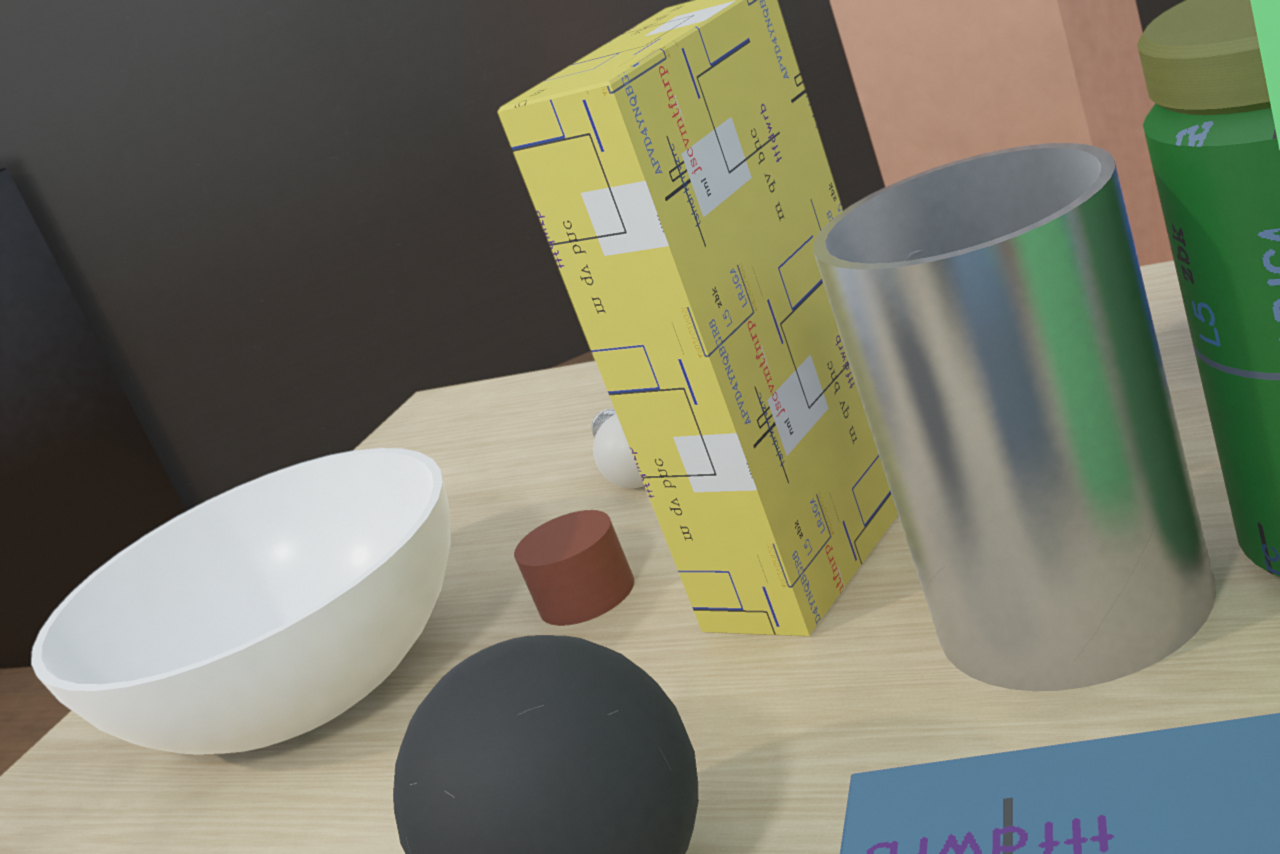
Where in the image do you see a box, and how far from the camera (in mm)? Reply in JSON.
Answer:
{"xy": [712, 303], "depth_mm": 386}

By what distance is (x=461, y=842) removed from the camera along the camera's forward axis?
0.997 feet

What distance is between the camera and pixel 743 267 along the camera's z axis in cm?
39.8

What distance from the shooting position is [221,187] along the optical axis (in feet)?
11.239

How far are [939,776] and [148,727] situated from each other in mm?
263

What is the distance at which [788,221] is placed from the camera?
41.7 cm

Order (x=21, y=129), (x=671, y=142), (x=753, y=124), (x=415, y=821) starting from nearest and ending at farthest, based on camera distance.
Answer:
(x=415, y=821)
(x=671, y=142)
(x=753, y=124)
(x=21, y=129)

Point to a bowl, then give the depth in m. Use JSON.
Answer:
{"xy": [250, 592], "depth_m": 0.532}

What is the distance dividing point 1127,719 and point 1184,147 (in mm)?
126

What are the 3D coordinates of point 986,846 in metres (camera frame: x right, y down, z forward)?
(0.052, 0.063, 0.228)

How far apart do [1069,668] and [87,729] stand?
33.9 centimetres

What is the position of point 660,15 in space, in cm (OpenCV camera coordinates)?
(0.6, -11.6, 42.7)

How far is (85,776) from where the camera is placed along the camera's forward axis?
0.491 meters

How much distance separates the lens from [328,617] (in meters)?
0.422

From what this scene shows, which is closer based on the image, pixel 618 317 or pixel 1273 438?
pixel 1273 438

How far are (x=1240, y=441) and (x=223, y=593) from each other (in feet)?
1.121

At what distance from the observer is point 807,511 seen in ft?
1.368

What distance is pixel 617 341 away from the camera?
397 mm

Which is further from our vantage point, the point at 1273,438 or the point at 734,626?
the point at 734,626
